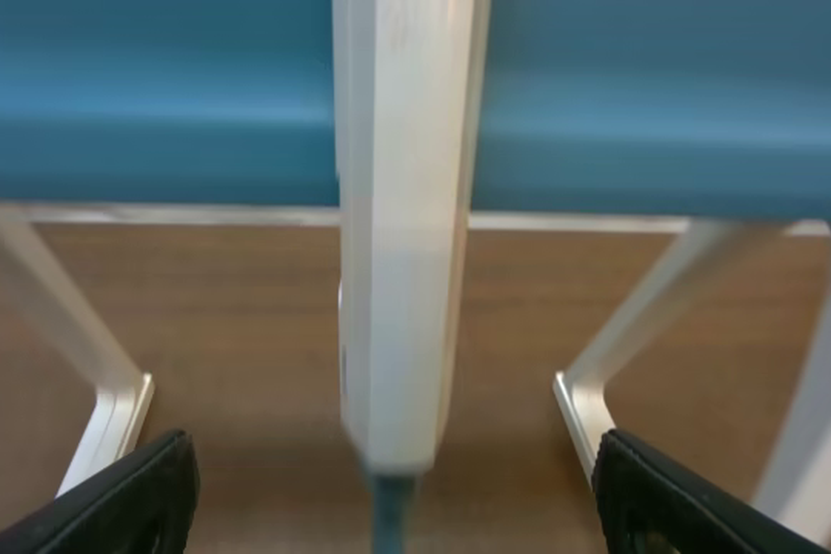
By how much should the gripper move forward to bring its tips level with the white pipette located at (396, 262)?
Counting only the direction the gripper points, the white pipette located at (396, 262) is ahead of the jaw tips by 19 mm.

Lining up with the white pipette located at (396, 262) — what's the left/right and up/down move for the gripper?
Lining up the fingers on the white pipette located at (396, 262) means moving them 1 mm to the left and 33 mm up.

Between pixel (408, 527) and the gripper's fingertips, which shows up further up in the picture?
In the picture, the gripper's fingertips appear further up.

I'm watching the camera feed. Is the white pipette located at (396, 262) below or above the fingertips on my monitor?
The white pipette located at (396, 262) appears above the fingertips in the picture.

